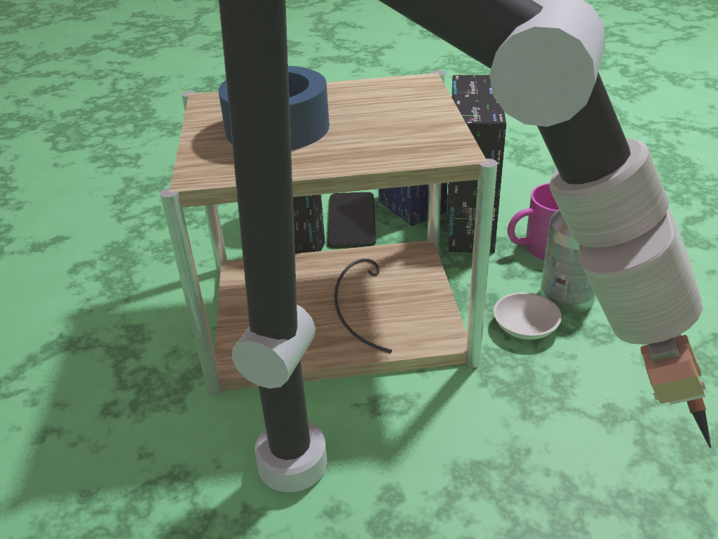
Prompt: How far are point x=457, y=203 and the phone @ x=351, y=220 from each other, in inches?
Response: My estimate is 7.3 inches.

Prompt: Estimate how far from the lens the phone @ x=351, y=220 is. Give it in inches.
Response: Maybe 42.6 inches.

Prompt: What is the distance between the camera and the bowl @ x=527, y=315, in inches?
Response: I'd say 35.2 inches.

